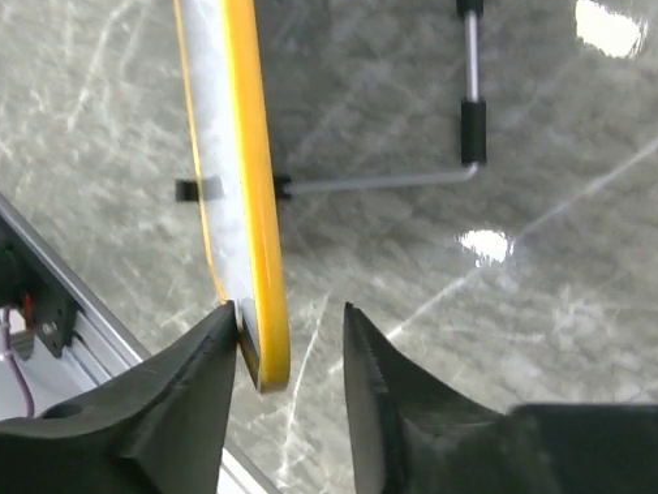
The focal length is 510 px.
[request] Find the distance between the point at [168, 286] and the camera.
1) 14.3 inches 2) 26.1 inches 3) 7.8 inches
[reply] 1
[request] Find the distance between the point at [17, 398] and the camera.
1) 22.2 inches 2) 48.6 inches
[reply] 1
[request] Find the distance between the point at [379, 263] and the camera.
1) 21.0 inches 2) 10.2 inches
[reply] 2
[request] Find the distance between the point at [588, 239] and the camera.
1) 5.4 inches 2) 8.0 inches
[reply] 2
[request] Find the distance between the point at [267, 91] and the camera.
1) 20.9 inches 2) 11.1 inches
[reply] 2
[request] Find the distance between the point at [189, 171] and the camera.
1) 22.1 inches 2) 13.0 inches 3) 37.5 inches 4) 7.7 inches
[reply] 2
